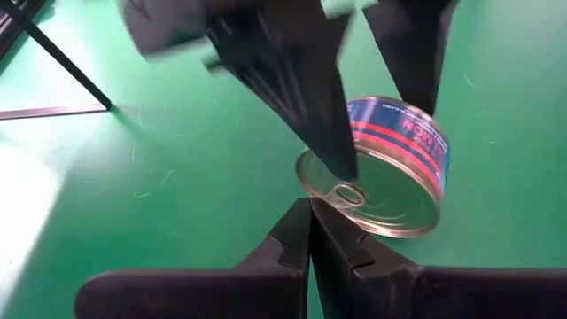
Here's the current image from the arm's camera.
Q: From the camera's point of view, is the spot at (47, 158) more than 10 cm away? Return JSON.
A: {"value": true}
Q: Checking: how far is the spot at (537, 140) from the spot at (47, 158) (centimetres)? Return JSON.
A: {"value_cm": 43.3}
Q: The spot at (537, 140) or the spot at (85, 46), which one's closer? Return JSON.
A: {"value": "spot at (537, 140)"}
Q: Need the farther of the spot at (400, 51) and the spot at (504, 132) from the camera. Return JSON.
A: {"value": "spot at (504, 132)"}
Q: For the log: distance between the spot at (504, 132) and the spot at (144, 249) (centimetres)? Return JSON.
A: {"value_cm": 29.5}
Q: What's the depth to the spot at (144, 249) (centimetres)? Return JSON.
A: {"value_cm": 21.8}
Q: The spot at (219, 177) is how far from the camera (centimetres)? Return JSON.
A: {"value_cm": 24.1}
